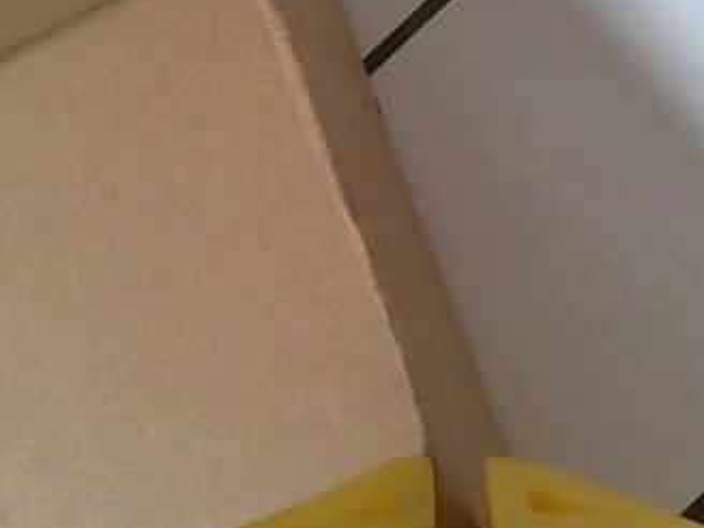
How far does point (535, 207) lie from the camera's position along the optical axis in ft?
0.487

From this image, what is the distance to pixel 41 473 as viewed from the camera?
0.173m

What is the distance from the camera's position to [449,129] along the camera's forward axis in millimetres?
158

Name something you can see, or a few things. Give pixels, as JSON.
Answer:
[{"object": "side wall", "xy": [340, 140]}]

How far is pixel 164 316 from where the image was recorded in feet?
0.555

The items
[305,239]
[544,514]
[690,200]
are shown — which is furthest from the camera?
[305,239]

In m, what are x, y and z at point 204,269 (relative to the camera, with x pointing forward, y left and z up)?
(0.168, 0.028, -0.001)

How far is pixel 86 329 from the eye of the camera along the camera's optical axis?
6.89 inches

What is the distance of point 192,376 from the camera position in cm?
16.5

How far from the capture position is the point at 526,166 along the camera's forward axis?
15.1 centimetres

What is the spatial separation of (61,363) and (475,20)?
106 millimetres

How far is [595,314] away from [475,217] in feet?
0.091

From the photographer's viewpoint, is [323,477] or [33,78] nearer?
[323,477]

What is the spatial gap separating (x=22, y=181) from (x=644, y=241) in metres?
0.128

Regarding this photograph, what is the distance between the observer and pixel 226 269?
0.545 feet

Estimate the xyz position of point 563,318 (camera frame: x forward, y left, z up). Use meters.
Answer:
(0.143, -0.036, -0.009)

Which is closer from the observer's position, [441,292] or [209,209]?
[441,292]

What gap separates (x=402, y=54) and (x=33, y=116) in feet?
0.269
